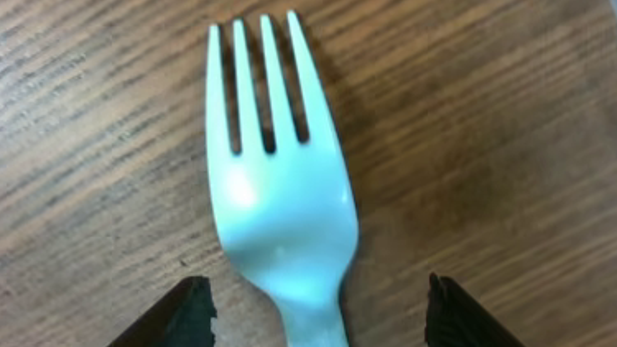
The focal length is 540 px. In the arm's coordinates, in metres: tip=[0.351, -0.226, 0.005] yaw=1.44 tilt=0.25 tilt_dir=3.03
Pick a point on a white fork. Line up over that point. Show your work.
White fork: pixel (280, 193)
Spot straight below the gripper: (319, 276)
Error right in the image: about -0.007 m
Error up in the image: about 0.017 m
Image right, in the arm's axes = (cos(yaw), sin(yaw)) = (cos(1.44), sin(1.44)) = (0.130, 0.991)
Image up, in the arm's axes = (-sin(yaw), cos(yaw)) = (-0.991, 0.130)
Move = error right * image right + error up * image up = -0.007 * (0.130, 0.991) + 0.017 * (-0.991, 0.130) = (-0.018, -0.005) m
New position = tip + move = (0.351, -0.226) + (-0.018, -0.005) = (0.333, -0.231) m
Distance to move = sqrt((-0.018)^2 + (-0.005)^2) = 0.019 m
Already lined up (within 0.02 m)? 0.019 < 0.02, so yes
